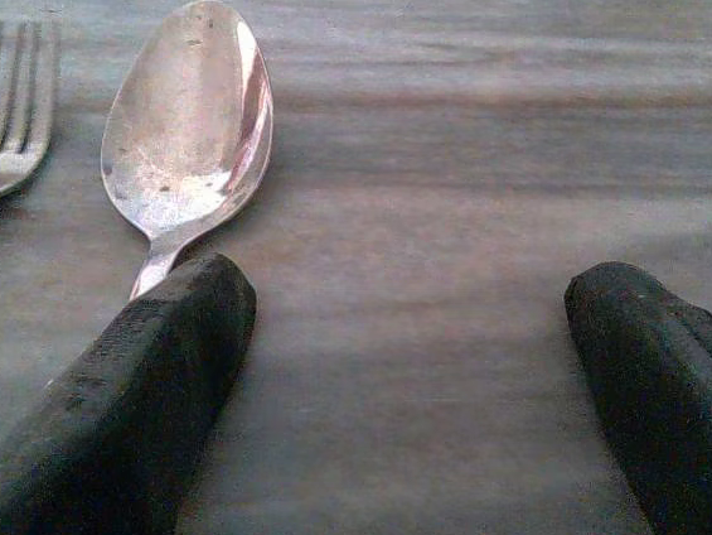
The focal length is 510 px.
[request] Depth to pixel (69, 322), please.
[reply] 9.5 centimetres from the camera.
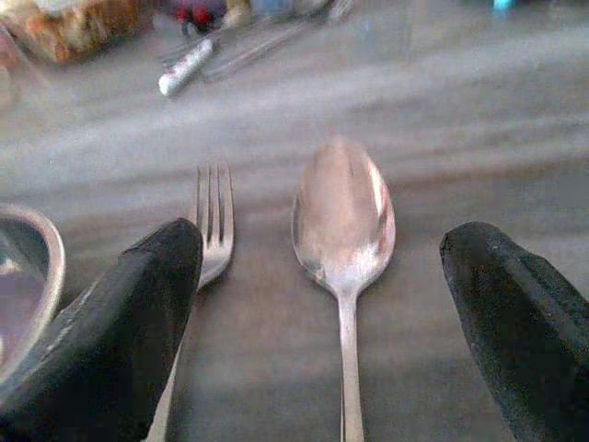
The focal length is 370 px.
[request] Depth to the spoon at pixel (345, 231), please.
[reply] 13.9 centimetres from the camera.
